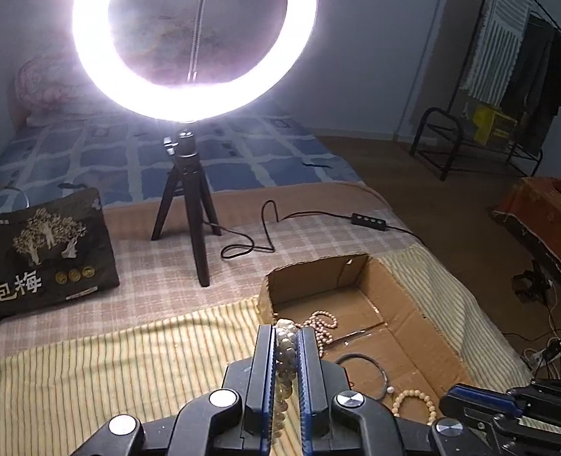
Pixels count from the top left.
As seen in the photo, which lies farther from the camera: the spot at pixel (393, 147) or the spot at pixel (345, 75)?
the spot at pixel (393, 147)
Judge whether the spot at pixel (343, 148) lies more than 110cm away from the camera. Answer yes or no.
yes
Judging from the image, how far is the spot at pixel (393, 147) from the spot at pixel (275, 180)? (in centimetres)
163.0cm
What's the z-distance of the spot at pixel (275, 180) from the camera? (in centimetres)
72.7cm
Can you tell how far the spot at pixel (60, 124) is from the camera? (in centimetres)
86.0cm
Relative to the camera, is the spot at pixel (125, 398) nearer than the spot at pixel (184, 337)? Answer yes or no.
yes
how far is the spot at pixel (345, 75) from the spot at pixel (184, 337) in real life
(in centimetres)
185.0cm
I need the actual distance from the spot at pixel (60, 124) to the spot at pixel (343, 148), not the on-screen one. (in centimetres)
152.1cm
